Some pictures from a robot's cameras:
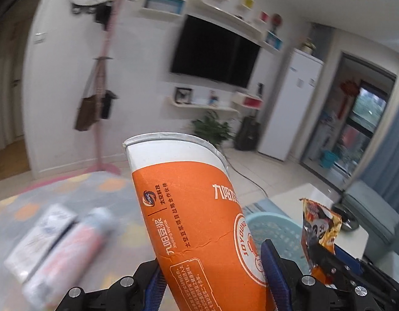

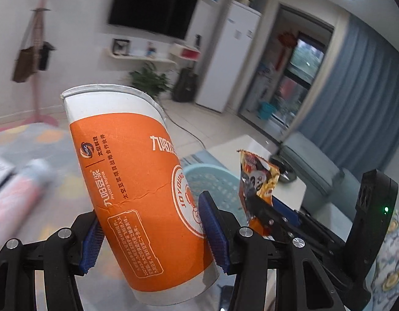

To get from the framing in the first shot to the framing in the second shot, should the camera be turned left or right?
right
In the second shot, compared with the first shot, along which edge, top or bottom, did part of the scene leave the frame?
top
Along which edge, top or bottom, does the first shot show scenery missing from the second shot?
top
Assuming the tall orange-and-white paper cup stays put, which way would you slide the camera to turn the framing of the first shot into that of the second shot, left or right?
right
